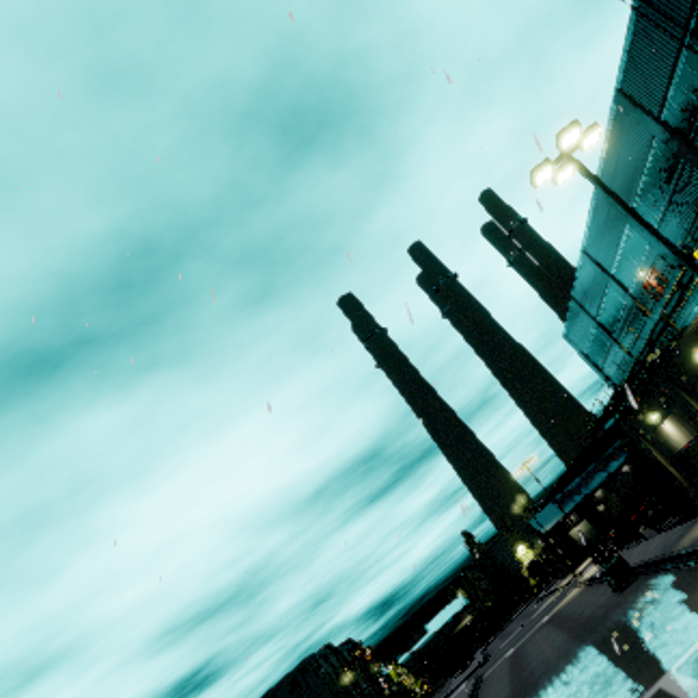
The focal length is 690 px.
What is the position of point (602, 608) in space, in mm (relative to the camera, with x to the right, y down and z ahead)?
(12059, 11723, 33366)

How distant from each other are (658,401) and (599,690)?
12040mm

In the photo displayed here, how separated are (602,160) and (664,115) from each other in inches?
255

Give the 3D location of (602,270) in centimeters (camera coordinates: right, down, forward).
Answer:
(1633, -521, 4213)

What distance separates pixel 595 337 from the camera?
171 ft

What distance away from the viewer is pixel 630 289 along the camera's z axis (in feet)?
134

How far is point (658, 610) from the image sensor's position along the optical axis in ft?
69.3

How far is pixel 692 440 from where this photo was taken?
26.3m

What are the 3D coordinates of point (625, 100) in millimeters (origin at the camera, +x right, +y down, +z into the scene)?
(12302, -11042, 27850)

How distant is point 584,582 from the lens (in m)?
58.0

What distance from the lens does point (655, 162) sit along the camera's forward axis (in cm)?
2969

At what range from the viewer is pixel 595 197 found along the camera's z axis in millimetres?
36723

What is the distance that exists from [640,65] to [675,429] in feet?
48.9

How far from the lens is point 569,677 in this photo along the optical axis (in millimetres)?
24077

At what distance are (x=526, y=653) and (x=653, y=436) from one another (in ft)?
71.4

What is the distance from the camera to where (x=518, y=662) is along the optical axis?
1791 inches
